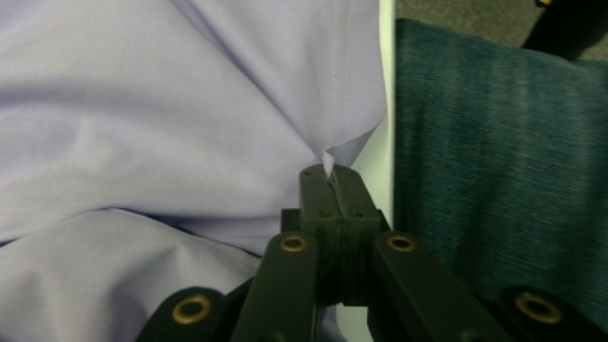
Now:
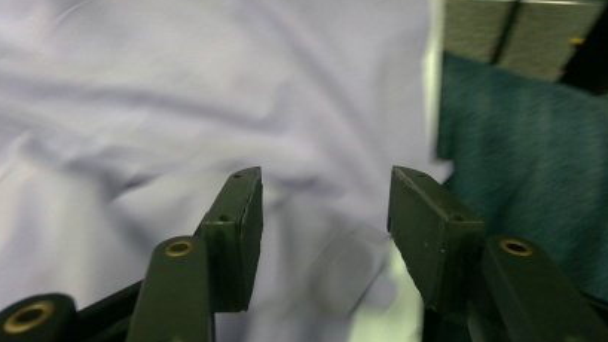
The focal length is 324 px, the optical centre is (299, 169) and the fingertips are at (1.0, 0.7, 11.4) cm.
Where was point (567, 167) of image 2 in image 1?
[551, 152]
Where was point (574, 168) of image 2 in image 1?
[559, 154]
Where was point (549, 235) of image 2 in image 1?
[535, 237]
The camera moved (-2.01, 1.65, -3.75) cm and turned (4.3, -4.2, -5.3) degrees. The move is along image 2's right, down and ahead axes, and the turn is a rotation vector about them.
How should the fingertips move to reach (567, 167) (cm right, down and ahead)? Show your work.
In image 1: (551, 152)
Lens distortion: small
Corrected for the turn = (551, 152) rotated by (-4.3, 4.2, 5.3) degrees = (591, 202)
Disparity in y = 202 - 167 = 35 px
Pixels from centre = 202 - 169 = 33 px
Depth = (focal length * move down - pixels from centre * move ahead) / disparity = (324 * 1.65 - 33 * (-3.75)) / 35 = (534.6 - (-123.75)) / 35 = 658.35 / 35 = 18.8 cm
Right of the camera ~ 15.8 cm
Down from the camera ~ -0.2 cm
From the fingertips = (right, down, depth) - fingertips = (15.8, -0.2, 18.8) - (1.0, 0.7, 11.4) = (14.8, -0.9, 7.4) cm
Would closing now pinch that exact spot? no
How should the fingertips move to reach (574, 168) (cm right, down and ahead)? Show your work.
In image 1: (559, 154)
Lens distortion: small
Corrected for the turn = (559, 154) rotated by (-4.3, 4.2, 5.3) degrees = (600, 205)
Disparity in y = 205 - 168 = 37 px
Pixels from centre = 205 - 169 = 36 px
Depth = (focal length * move down - pixels from centre * move ahead) / disparity = (324 * 1.65 - 36 * (-3.75)) / 37 = (534.6 - (-135)) / 37 = 669.6 / 37 = 18.1 cm
Right of the camera ~ 15.6 cm
Down from the camera ~ -0.1 cm
From the fingertips = (right, down, depth) - fingertips = (15.6, -0.1, 18.1) - (1.0, 0.7, 11.4) = (14.6, -0.8, 6.7) cm
Would closing now pinch that exact spot? no
